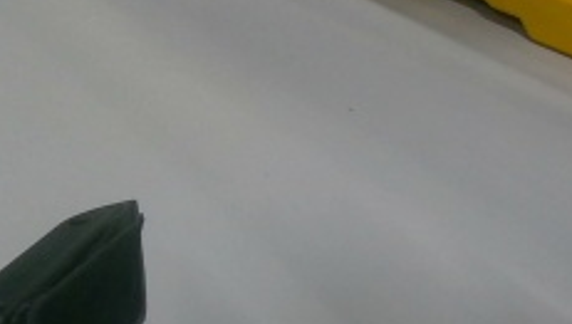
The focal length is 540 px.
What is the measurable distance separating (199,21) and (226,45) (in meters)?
0.027

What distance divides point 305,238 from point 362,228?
0.019 metres

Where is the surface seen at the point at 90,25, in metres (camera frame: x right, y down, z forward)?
(-0.095, -0.066, 0.274)

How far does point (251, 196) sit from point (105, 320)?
0.113 metres

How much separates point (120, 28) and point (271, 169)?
126 millimetres

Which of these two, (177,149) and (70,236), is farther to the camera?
(177,149)

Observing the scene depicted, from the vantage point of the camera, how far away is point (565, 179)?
0.187 meters

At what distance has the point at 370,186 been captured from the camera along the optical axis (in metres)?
0.188

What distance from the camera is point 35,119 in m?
0.221

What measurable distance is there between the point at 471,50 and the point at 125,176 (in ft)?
0.539

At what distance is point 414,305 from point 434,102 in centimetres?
9.9

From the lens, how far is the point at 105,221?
3.12 inches

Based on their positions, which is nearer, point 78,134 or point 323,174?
point 323,174

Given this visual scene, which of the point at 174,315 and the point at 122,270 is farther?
the point at 174,315

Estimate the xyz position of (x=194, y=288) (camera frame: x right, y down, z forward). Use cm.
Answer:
(-2.7, 3.8, 16.0)

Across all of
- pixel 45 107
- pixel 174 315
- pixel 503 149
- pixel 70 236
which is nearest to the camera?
pixel 70 236

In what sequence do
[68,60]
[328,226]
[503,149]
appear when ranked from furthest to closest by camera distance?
[68,60] > [503,149] > [328,226]

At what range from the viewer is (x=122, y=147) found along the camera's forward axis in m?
0.207

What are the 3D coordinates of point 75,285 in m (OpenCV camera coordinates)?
(-0.026, 0.016, 0.068)

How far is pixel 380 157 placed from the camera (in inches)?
7.82

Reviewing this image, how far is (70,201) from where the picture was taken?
0.188 meters

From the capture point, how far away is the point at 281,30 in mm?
266

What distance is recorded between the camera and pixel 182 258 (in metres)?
0.168
